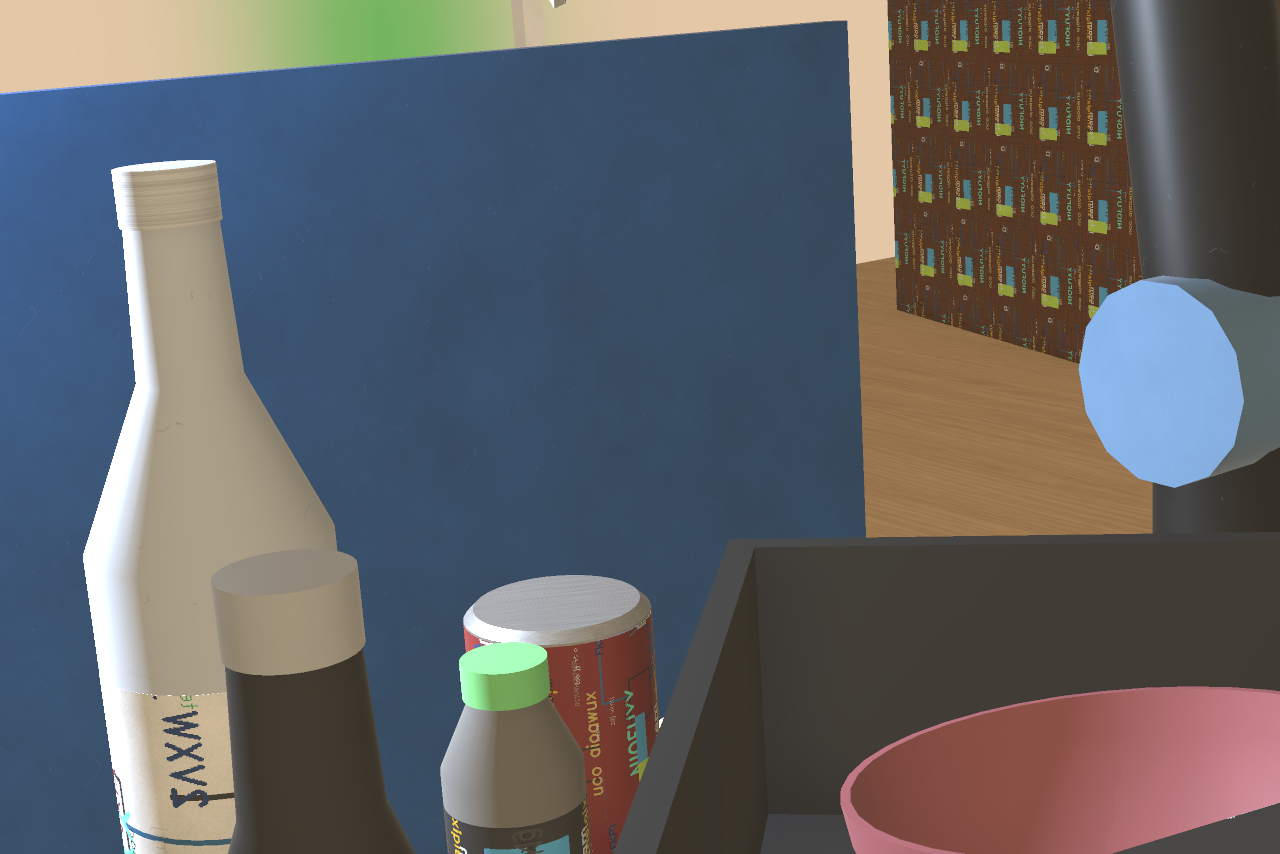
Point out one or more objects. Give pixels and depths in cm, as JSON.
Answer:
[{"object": "bottle", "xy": [182, 515], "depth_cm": 53.2}]

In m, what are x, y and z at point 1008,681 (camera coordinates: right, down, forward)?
(0.148, 0.102, 0.737)

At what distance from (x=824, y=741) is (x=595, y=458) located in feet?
1.303

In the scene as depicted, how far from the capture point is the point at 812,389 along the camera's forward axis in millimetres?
1218

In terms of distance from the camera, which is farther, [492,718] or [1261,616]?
[1261,616]

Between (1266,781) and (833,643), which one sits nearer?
(1266,781)

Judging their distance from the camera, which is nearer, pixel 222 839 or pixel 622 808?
pixel 222 839

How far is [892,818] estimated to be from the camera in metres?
0.573

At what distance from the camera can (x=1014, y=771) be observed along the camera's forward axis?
0.604m

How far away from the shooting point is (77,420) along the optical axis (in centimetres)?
92.9

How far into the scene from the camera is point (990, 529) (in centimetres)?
344.1

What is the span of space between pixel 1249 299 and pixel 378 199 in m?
0.481

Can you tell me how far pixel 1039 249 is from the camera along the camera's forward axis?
4.873 meters

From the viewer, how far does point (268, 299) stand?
3.215 ft

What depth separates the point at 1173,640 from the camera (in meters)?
0.722

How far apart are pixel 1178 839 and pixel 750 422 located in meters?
0.781

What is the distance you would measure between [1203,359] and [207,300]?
0.400m

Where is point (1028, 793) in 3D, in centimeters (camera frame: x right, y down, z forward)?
(12.8, 12.1, 60.3)
